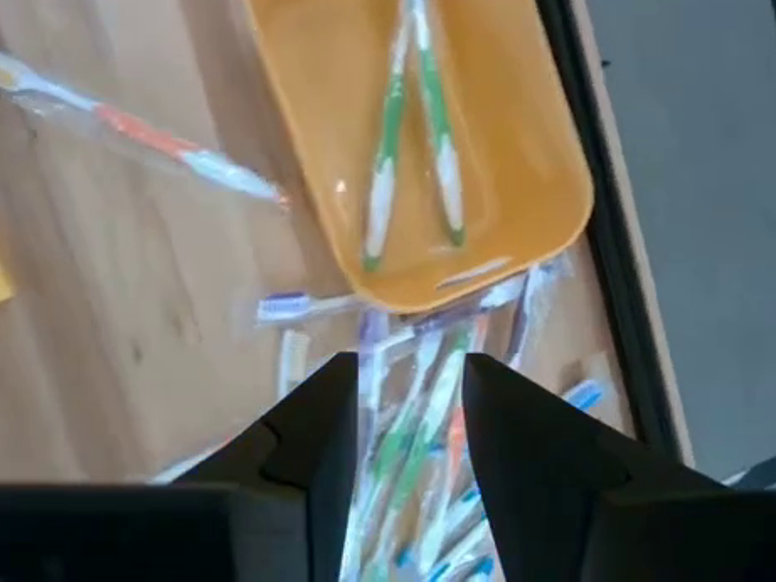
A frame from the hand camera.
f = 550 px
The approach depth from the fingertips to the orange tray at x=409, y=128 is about 268 millimeters.
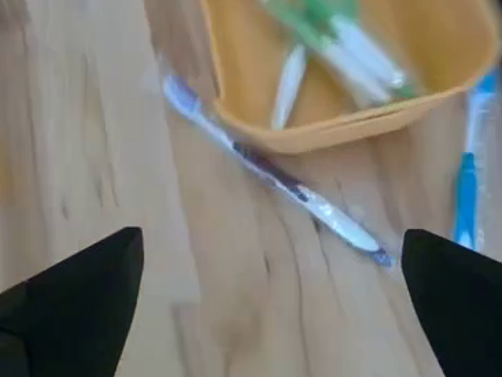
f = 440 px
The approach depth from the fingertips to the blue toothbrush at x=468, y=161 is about 158 millimeters.
